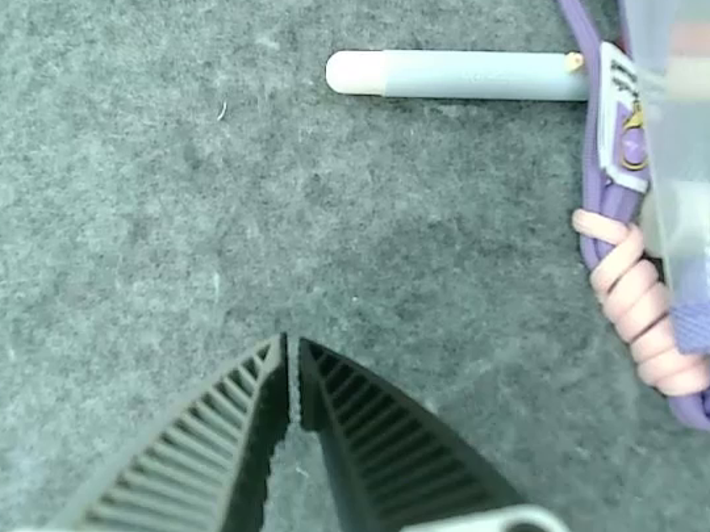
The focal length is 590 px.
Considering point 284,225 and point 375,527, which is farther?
point 284,225

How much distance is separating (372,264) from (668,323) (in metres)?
0.071

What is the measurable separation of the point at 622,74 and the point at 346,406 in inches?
4.46

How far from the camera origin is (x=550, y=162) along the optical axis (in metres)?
0.162

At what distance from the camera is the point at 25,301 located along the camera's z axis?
5.81 inches

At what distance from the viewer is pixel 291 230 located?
0.155m

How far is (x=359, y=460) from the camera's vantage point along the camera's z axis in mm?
92

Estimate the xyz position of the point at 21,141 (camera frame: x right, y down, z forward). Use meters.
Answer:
(-0.089, -0.033, 0.156)

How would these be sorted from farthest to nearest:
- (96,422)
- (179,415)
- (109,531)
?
(96,422), (179,415), (109,531)

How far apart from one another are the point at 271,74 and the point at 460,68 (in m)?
0.051

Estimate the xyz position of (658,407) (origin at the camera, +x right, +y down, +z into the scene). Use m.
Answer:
(0.074, 0.035, 0.150)

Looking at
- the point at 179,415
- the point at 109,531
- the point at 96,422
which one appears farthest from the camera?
the point at 96,422

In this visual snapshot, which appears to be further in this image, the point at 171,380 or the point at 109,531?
the point at 171,380

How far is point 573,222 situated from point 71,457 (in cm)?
13.7

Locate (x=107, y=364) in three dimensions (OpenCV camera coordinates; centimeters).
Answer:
(-6.1, 2.4, 14.6)

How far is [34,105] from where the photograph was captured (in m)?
0.158

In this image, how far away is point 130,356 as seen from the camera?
146mm

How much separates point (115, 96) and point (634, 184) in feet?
0.450

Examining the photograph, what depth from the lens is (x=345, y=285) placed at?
152 mm

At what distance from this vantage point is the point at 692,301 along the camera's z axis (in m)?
0.128

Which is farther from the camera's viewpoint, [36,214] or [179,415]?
[36,214]

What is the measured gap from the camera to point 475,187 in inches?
6.28
